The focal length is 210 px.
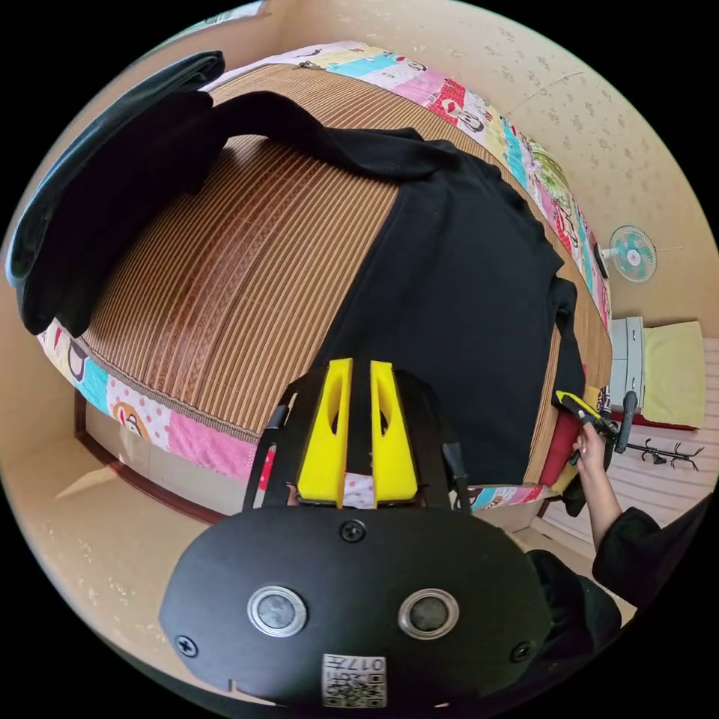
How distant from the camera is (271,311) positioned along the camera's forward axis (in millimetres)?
230

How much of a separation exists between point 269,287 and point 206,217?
0.491 feet

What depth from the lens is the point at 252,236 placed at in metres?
0.216

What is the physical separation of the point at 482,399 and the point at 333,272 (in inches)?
12.11

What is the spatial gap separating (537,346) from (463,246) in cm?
29.5

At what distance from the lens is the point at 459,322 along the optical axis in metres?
0.298

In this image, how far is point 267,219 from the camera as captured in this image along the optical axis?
8.66 inches

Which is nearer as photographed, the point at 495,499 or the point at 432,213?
the point at 432,213

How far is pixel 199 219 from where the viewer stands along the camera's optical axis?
18.9cm

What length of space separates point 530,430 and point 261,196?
0.685m

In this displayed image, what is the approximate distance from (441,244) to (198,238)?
0.348 m

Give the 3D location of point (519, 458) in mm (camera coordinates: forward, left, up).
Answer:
(375, -355, -208)

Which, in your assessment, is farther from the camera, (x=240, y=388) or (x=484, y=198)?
(x=484, y=198)

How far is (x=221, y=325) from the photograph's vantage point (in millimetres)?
209

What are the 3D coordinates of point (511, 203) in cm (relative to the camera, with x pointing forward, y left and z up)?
(35.1, -37.1, 41.0)

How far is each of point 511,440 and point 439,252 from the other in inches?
15.41

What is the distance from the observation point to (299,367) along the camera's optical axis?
23.9 cm

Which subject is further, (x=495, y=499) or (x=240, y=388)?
(x=495, y=499)

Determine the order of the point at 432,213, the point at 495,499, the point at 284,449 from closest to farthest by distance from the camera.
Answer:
the point at 284,449 → the point at 432,213 → the point at 495,499

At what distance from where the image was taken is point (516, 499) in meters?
0.436

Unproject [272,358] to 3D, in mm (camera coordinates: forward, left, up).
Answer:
(230, 103, 10)

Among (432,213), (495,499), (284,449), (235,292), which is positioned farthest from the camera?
(495,499)

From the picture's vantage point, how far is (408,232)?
26.4 centimetres
